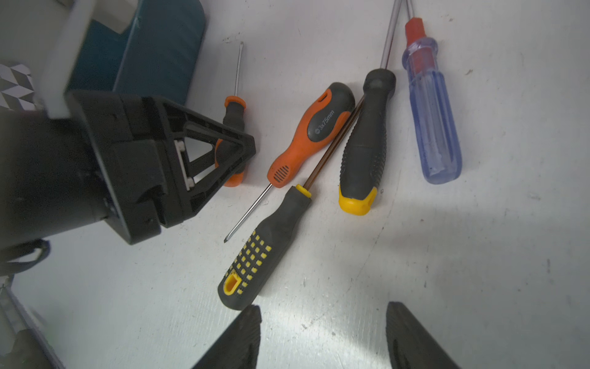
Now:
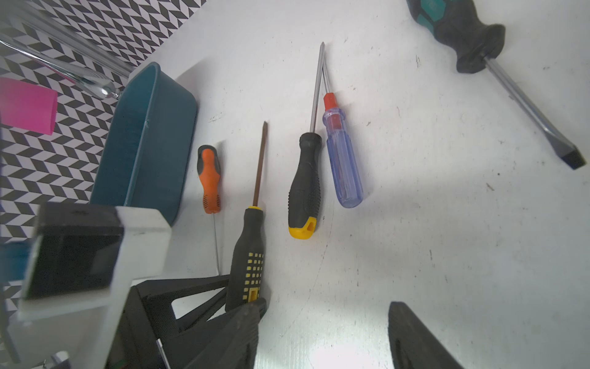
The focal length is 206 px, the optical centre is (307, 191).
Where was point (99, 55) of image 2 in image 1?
out of view
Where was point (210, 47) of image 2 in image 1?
out of view
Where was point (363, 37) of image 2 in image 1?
out of view
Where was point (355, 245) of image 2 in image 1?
[428, 234]
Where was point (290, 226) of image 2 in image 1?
[343, 194]
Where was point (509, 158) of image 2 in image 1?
out of view
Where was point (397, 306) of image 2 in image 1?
on the gripper
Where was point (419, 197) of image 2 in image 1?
[541, 185]
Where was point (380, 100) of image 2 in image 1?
[495, 41]
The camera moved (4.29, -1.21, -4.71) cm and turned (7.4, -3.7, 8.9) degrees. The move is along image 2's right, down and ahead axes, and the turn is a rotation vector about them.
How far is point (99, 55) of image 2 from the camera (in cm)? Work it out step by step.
Same point in image 1: out of view, so can't triangulate
Depth ≈ 56.7 cm
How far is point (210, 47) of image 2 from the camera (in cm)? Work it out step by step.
Same point in image 1: out of view, so can't triangulate
Depth ≈ 36.6 cm
